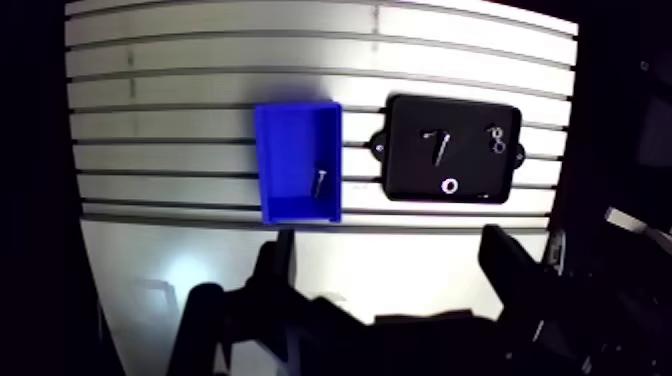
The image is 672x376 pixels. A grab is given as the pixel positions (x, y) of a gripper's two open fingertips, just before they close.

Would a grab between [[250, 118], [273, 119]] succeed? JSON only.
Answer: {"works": false, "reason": "off_balance"}

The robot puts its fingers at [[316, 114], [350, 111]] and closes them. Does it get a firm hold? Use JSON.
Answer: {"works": false, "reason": "off_balance"}

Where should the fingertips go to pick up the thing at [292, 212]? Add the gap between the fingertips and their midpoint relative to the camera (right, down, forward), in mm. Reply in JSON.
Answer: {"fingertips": [[253, 164], [275, 163]], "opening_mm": 29, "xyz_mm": [-73, -36, 492]}

